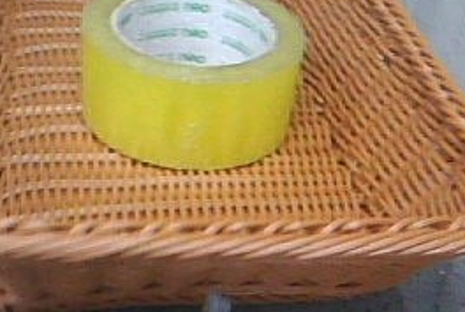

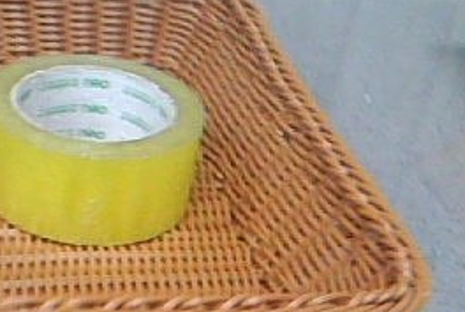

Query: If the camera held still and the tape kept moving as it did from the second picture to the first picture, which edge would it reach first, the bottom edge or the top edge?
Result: The top edge.
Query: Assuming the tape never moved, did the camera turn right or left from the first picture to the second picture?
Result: Right.
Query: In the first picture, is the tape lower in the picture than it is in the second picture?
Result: No.
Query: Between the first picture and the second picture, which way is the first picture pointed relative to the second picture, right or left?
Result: Left.
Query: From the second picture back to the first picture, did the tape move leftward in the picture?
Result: No.
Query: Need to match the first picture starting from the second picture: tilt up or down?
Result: Down.
